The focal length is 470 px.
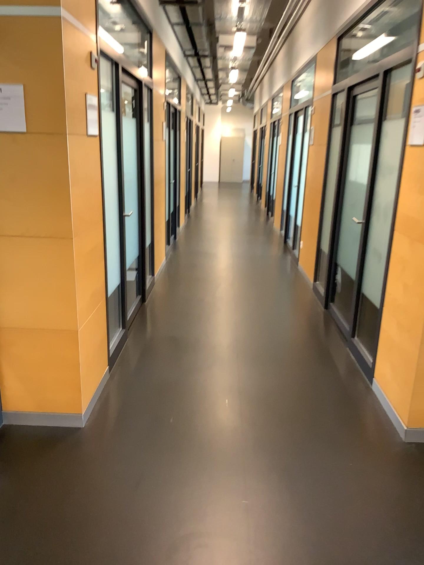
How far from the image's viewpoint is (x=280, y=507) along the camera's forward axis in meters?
2.10

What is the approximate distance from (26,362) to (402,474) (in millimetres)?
2040

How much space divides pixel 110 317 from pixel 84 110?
161cm

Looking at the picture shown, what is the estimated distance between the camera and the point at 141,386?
10.2 ft

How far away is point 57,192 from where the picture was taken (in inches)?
90.6

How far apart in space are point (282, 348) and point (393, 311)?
1105 millimetres

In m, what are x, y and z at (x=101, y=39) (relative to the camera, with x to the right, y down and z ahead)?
(-0.68, -1.47, 2.92)

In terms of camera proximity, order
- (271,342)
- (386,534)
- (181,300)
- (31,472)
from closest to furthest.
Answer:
1. (386,534)
2. (31,472)
3. (271,342)
4. (181,300)

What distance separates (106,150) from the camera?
3.27 meters

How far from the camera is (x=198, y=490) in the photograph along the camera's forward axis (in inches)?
86.1

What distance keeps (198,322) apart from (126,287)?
75 cm

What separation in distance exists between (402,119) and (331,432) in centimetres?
191

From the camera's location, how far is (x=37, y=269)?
241 centimetres

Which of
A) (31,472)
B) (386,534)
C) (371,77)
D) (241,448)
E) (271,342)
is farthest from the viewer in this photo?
(271,342)

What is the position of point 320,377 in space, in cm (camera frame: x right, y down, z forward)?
(76, 71, 330)

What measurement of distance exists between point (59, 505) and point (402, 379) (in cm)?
192

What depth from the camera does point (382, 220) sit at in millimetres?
3004

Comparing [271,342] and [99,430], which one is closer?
[99,430]

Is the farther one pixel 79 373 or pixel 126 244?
pixel 126 244

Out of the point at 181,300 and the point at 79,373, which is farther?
the point at 181,300

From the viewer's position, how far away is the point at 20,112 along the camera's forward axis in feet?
7.30

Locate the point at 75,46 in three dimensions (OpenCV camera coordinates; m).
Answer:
(-0.66, -1.12, 2.30)

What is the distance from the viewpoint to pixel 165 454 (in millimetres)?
2426
